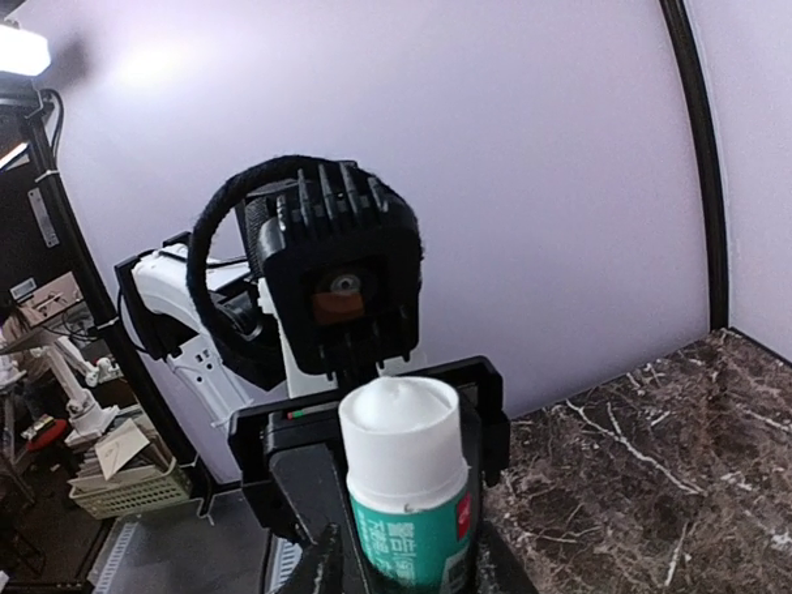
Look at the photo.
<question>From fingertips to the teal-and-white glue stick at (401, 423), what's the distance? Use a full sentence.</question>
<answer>The gap from the gripper tips to the teal-and-white glue stick is around 1.7 in.</answer>
